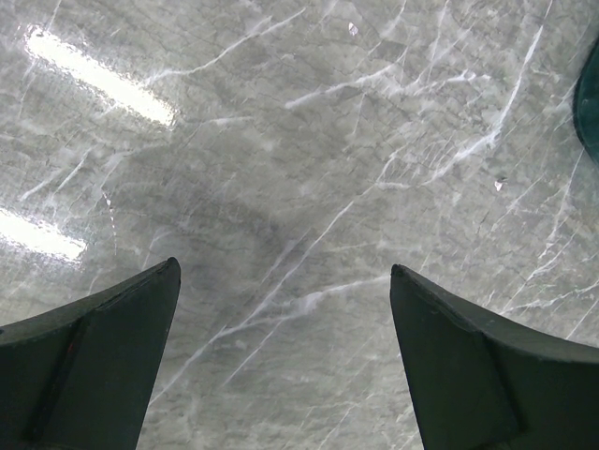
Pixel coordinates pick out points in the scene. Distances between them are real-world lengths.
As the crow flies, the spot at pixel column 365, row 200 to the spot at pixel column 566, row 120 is 21.4 cm.
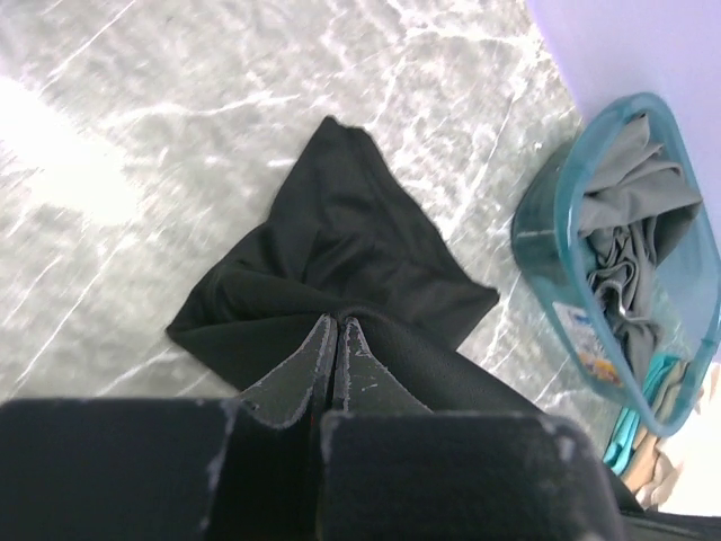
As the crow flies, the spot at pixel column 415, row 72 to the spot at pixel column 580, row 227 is 21.3 cm.
